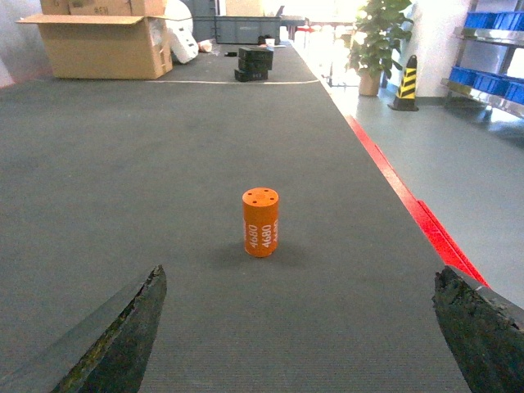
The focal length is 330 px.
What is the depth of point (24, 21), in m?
1.233
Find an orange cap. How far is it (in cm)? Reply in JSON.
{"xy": [260, 201], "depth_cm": 39.4}
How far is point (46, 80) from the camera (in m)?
1.402
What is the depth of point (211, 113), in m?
0.995
